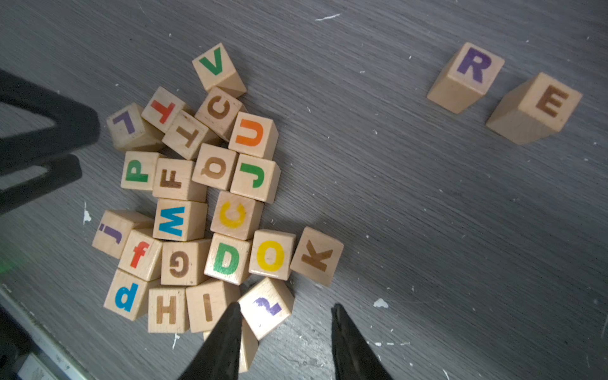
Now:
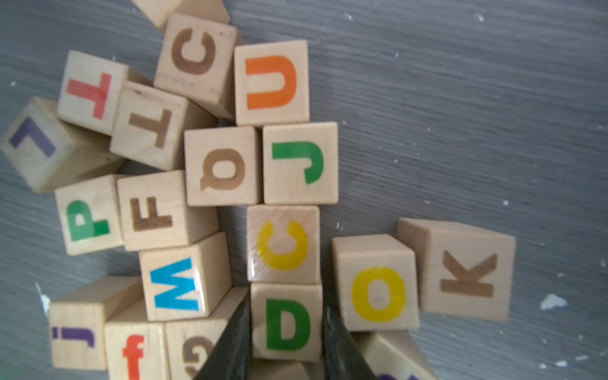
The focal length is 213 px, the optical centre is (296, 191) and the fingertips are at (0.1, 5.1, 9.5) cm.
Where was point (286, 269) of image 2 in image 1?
[230, 227]
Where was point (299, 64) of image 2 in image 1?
[265, 130]
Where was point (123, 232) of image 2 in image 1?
[154, 184]
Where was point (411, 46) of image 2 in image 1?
[337, 135]
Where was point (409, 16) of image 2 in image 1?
[340, 119]
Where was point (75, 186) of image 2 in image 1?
[137, 152]
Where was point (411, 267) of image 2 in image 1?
[289, 245]
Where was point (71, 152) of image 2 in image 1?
[141, 135]
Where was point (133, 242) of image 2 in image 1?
[157, 191]
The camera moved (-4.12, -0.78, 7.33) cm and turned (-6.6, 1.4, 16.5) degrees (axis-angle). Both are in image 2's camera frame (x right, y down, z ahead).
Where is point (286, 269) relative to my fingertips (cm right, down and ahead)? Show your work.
Match in image 1: (230, 227)
Lens distortion: small
Corrected for the turn = (230, 227) rotated by (6.6, -1.4, -16.5) degrees = (235, 220)
Parallax in x = 235 − 286 = -51 px
Pixels from centre = 235 − 296 = -61 px
Depth = (focal length × move right − pixels from centre × move ahead) / parallax = (213 × (-4.12) − (-61) × 7.33) / (-51) = (-877.56 − (-447.13)) / (-51) = -430.43 / (-51) = 8.4 cm
Right of the camera ≈ -0.4 cm
Down from the camera ≈ 2.9 cm
Offset = (right, down, depth) − fingertips = (-0.4, 2.9, 8.4) − (0.1, 5.1, 9.5) = (-0.5, -2.2, -1.1) cm
Would the fingertips close on that exact spot? no
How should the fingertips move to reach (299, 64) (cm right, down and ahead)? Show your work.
Match in image 1: (265, 130)
Lens distortion: small
Corrected for the turn = (265, 130) rotated by (6.6, -1.4, -16.5) degrees = (238, 115)
Parallax in x = 238 − 299 = -61 px
Pixels from centre = 238 − 296 = -58 px
Depth = (focal length × move right − pixels from centre × move ahead) / parallax = (213 × (-4.12) − (-58) × 7.33) / (-61) = (-877.56 − (-425.14)) / (-61) = -452.42 / (-61) = 7.4 cm
Right of the camera ≈ 0.1 cm
Down from the camera ≈ -4.1 cm
Offset = (right, down, depth) − fingertips = (0.1, -4.1, 7.4) − (0.1, 5.1, 9.5) = (0.0, -9.2, -2.1) cm
Would the fingertips close on that exact spot? no
